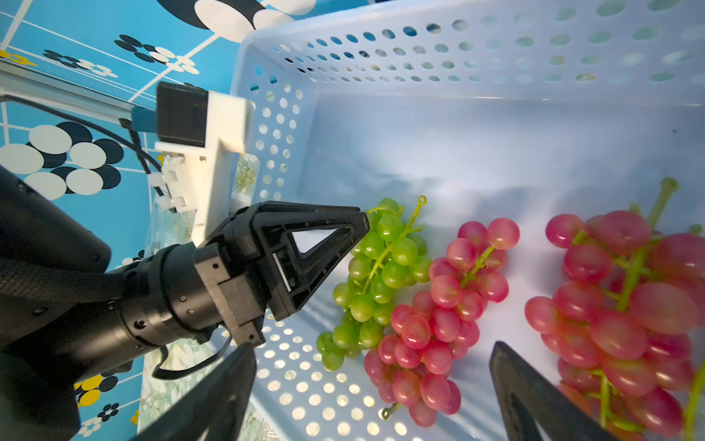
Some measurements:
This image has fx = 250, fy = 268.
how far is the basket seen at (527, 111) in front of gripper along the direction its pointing About 111mm.
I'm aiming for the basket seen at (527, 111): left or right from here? Right.
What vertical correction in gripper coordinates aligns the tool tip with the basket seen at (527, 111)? Up: 73mm.
